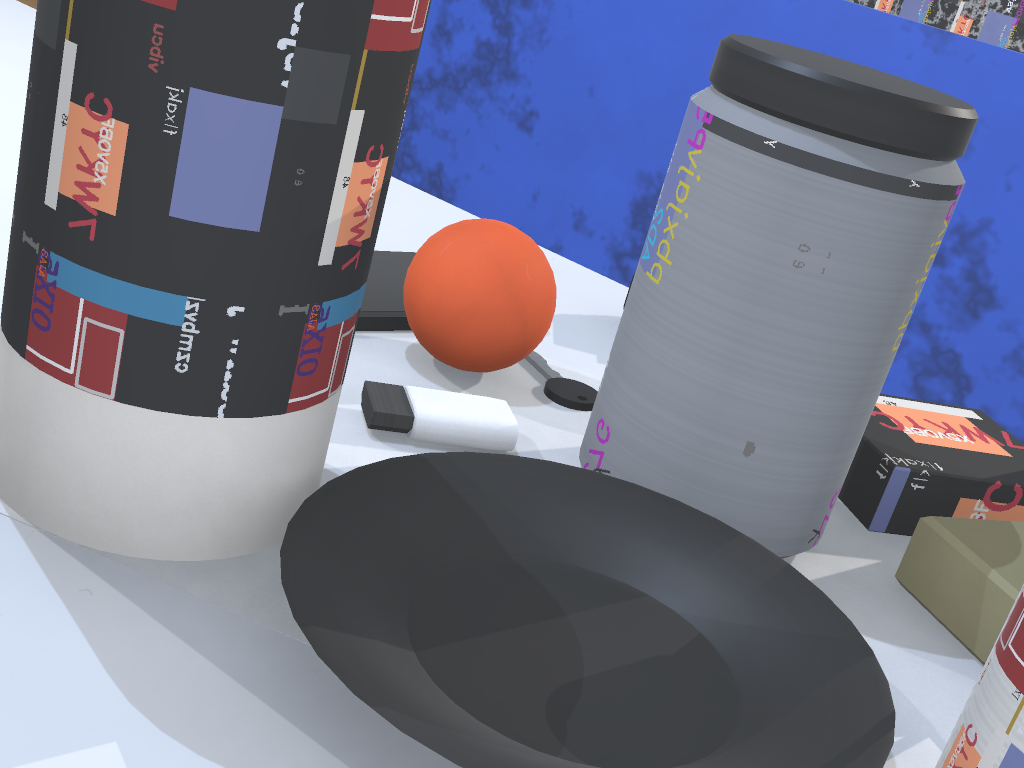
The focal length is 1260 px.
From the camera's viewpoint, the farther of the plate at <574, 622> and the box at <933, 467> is the box.
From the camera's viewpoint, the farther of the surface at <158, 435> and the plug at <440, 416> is the plug at <440, 416>.
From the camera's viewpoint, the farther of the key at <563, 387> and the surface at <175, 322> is the key at <563, 387>.
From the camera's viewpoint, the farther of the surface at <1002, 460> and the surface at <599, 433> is the surface at <1002, 460>.
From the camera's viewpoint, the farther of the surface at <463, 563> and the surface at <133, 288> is the surface at <463, 563>.
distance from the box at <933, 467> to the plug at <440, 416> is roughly 17.2 centimetres
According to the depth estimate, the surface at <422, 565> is 32.6 centimetres from the camera.
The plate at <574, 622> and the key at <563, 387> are 16.3 centimetres apart.
